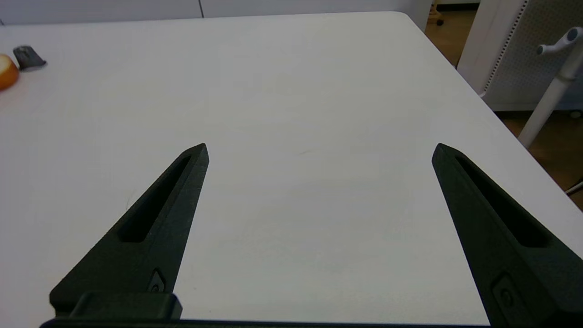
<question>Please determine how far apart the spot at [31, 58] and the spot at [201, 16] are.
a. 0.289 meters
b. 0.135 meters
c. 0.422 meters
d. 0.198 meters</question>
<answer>a</answer>
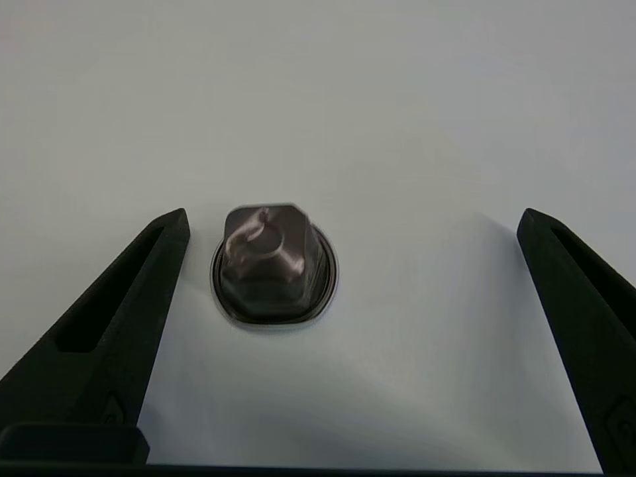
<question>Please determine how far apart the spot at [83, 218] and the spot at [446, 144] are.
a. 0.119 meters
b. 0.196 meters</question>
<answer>a</answer>
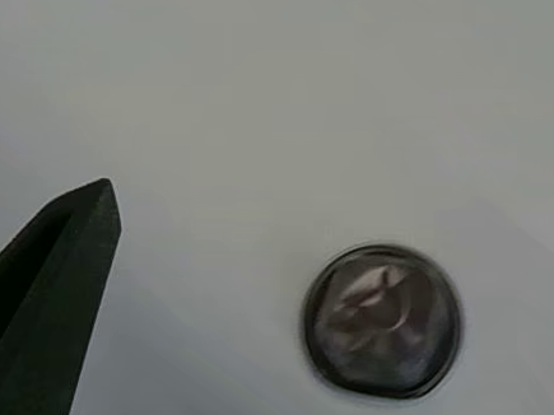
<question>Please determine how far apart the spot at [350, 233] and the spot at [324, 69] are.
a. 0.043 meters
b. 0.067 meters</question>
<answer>a</answer>
